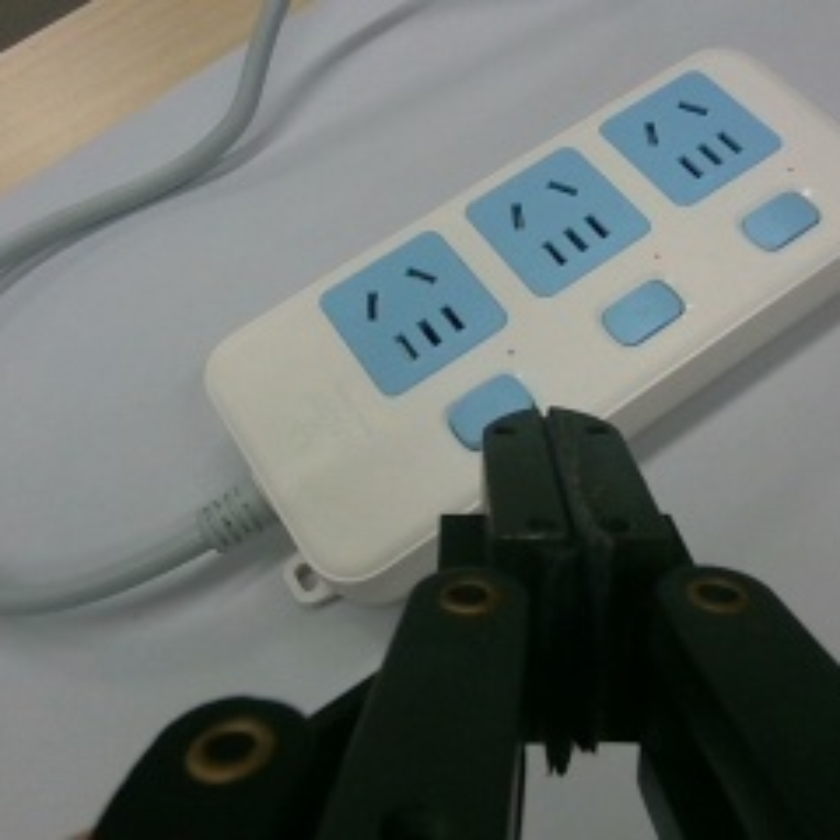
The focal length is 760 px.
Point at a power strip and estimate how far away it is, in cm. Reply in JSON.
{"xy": [565, 299], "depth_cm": 17.7}
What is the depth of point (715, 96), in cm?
19.9
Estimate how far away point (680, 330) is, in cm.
17.2
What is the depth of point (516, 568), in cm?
8.4
